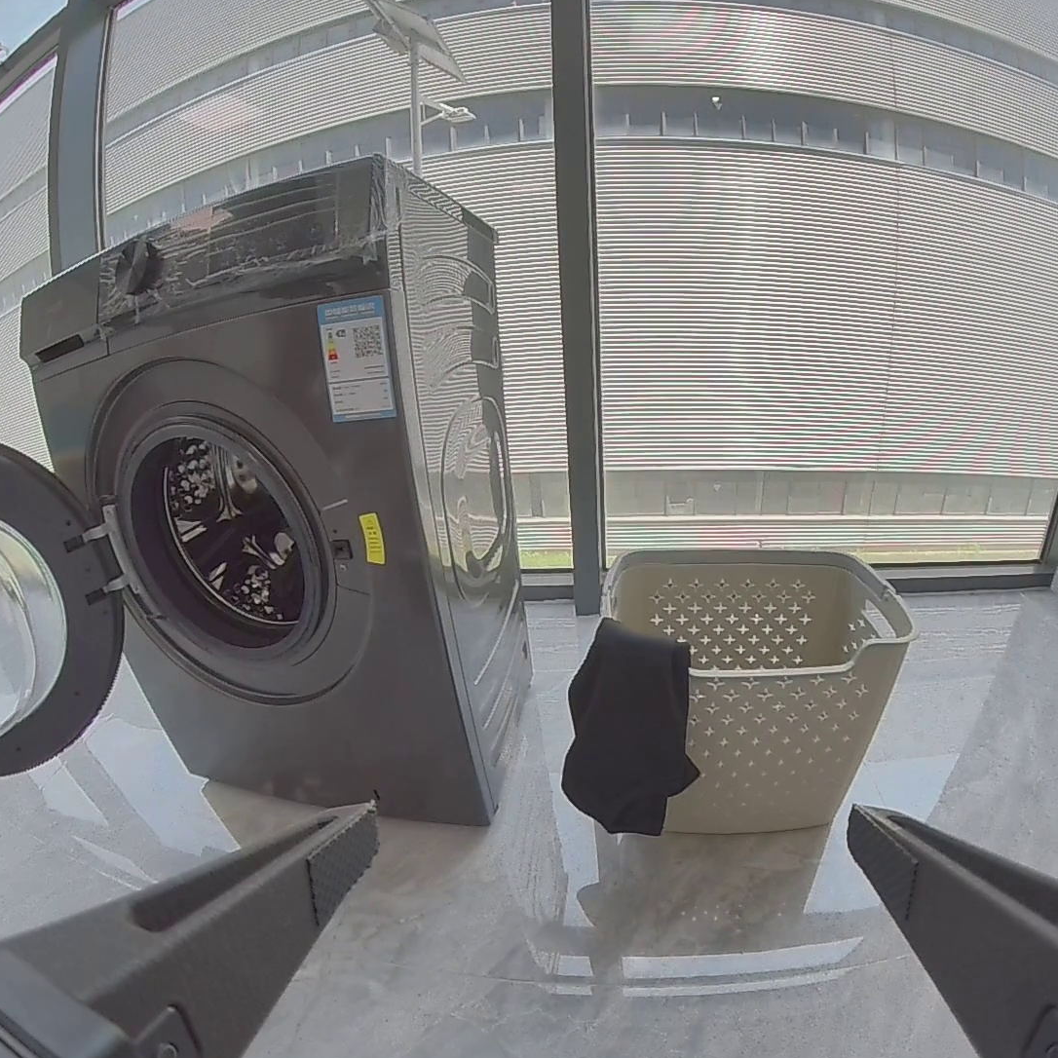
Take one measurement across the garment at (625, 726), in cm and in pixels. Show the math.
Physical span ≈ 13.1 cm
Edges: (572, 723), (687, 731)
Span in pixels = √((687 - 572)² + (731 - 723)²) = 115 px
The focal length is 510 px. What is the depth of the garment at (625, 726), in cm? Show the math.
Distance from the camera = focal length × physical span / span in pixels = 510 × 13.1 / 115 = 58.1 cm
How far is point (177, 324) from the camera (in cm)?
39.4
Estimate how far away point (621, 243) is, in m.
1.016
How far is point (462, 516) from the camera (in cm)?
58.4
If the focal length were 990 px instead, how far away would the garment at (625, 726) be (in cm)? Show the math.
Distance from the camera = focal length × physical span / span in pixels = 990 × 13.1 / 115 = 112.8 cm
